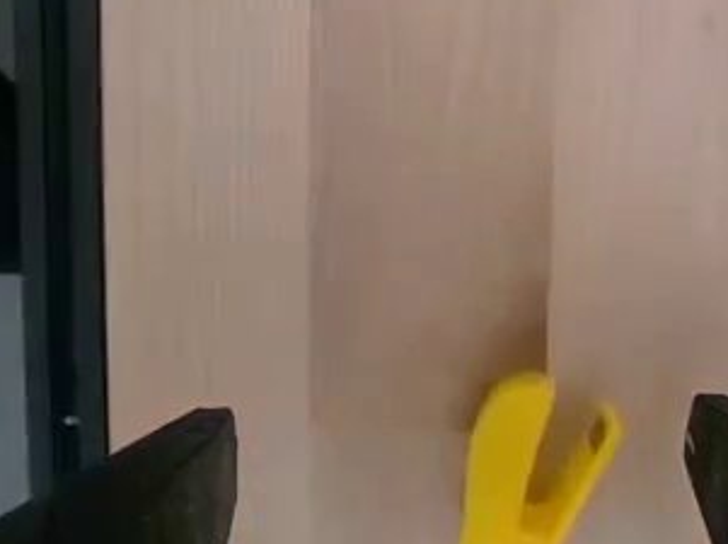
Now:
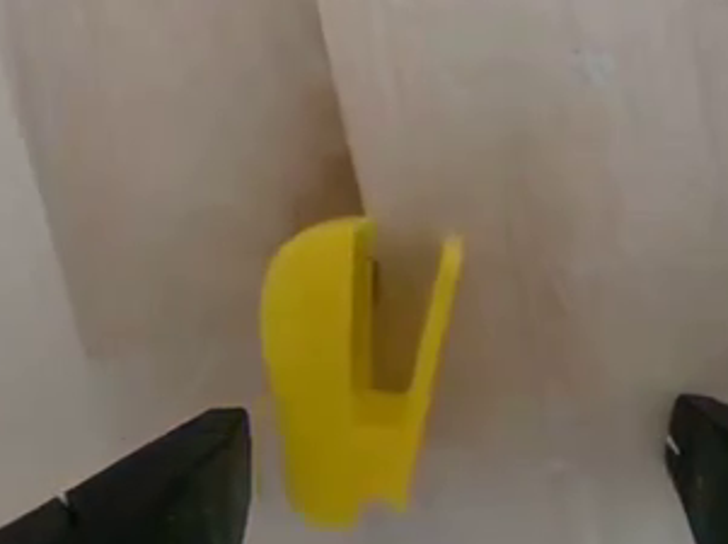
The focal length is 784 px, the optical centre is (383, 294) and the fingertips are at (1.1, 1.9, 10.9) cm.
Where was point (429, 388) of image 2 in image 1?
[575, 515]
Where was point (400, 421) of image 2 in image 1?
[549, 535]
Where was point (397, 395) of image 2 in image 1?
[545, 510]
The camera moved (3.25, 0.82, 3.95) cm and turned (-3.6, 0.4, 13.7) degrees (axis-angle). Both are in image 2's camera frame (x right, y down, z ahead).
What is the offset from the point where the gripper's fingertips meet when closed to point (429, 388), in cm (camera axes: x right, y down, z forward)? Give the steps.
In image 1: (575, 515)
Lens distortion: small
Corrected for the turn = (575, 515) rotated by (3.6, -0.4, -13.7) degrees = (607, 413)
Parallax in x = 607 - 429 = 178 px
Pixels from centre = 607 - 383 = 224 px
Depth = (focal length * move right - pixels from centre * move ahead) / parallax = (784 * 3.25 - 224 * 3.95) / 178 = (2548 - 884.8) / 178 = 1663.2 / 178 = 9.3 cm
Right of the camera = (x - centre x) * depth / focal length = (429 - 383) * 9.3 / 784 = 0.5 cm
Down from the camera = (y - centre y) * depth / focal length = (388 - 294) * 9.3 / 784 = 1.1 cm
Offset = (right, down, depth) - fingertips = (0.5, 1.1, 9.3) - (1.1, 1.9, 10.9) = (-0.6, -0.8, -1.6) cm
Would the fingertips close on that exact spot? maybe
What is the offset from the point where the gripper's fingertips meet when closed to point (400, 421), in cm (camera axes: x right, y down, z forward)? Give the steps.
In image 1: (549, 535)
Lens distortion: small
Corrected for the turn = (549, 535) rotated by (3.6, -0.4, -13.7) degrees = (586, 438)
Parallax in x = 586 - 400 = 186 px
Pixels from centre = 586 - 383 = 203 px
Depth = (focal length * move right - pixels from centre * move ahead) / parallax = (784 * 3.25 - 203 * 3.95) / 186 = (2548 - 801.85) / 186 = 1746.15 / 186 = 9.4 cm
Right of the camera = (x - centre x) * depth / focal length = (400 - 383) * 9.4 / 784 = 0.2 cm
Down from the camera = (y - centre y) * depth / focal length = (421 - 294) * 9.4 / 784 = 1.5 cm
Offset = (right, down, depth) - fingertips = (0.2, 1.5, 9.4) - (1.1, 1.9, 10.9) = (-0.9, -0.4, -1.5) cm
Would the fingertips close on that exact spot? yes
